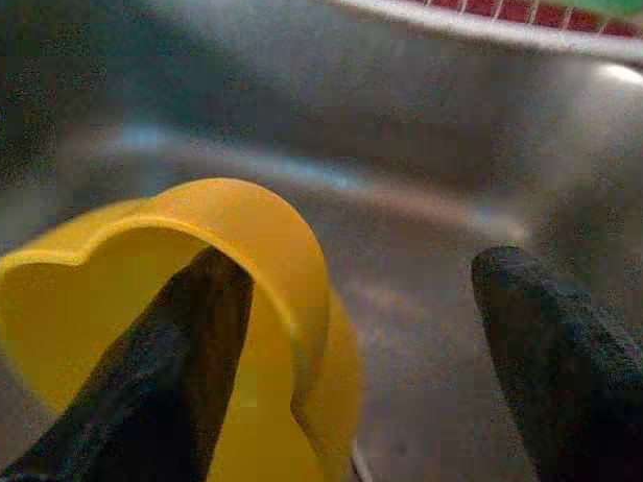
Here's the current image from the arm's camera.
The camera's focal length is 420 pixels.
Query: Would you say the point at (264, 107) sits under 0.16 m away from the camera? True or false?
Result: False
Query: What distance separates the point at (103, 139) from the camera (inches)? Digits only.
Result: 12.0
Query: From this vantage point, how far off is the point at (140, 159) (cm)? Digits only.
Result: 31.1
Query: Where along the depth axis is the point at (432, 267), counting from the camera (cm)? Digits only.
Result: 30.2
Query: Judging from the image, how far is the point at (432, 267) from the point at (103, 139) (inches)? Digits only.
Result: 10.1
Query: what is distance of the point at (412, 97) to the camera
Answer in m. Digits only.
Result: 0.249
